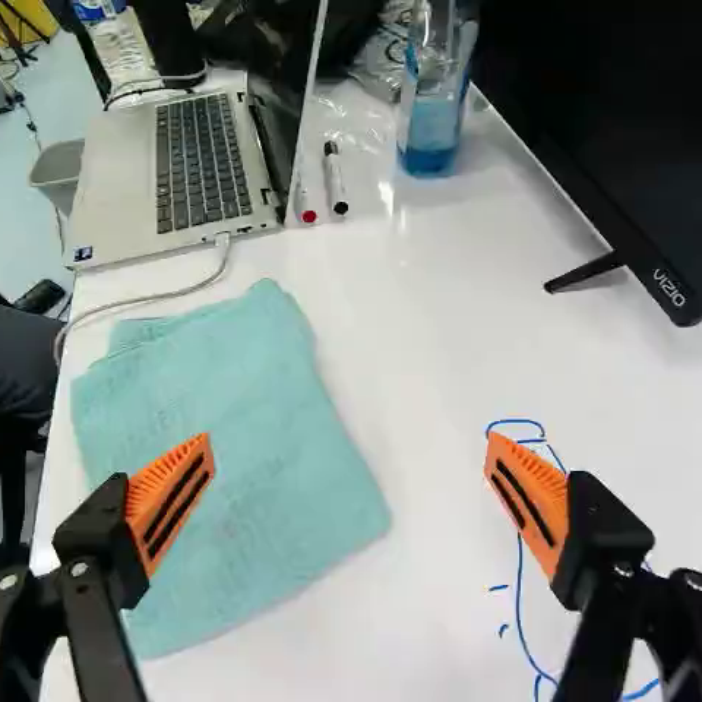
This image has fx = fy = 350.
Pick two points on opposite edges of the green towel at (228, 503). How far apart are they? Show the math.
True size ≈ 24.2 cm
Edge pixels: (150, 321), (272, 604)
Size in pixels = √((272 - 150)² + (604 - 321)²) = 308 px
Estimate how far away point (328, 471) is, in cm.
24.4
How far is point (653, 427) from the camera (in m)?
0.260
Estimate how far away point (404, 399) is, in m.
0.279
